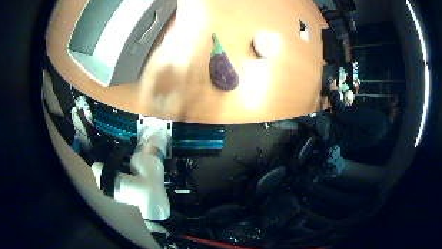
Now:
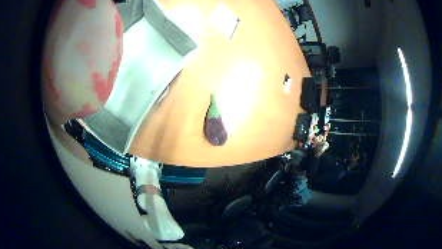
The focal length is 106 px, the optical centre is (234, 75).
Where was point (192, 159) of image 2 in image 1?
[202, 113]
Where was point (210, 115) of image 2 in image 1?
[213, 52]
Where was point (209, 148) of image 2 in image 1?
[220, 96]
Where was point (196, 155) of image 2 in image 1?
[206, 107]
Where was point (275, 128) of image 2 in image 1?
[298, 80]
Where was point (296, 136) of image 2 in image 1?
[326, 92]
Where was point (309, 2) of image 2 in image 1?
out of view
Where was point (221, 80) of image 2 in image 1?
[220, 21]
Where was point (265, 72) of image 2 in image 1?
[273, 15]
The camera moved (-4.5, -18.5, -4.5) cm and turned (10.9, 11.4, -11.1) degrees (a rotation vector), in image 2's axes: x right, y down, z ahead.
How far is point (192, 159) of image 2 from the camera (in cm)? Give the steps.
Match in image 1: (202, 113)
Lens distortion: too large to triangulate
Depth by eye ~ 36.8 cm
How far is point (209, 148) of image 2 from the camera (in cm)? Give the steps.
Match in image 1: (220, 96)
Lens distortion: too large to triangulate
Depth by eye ~ 42.5 cm
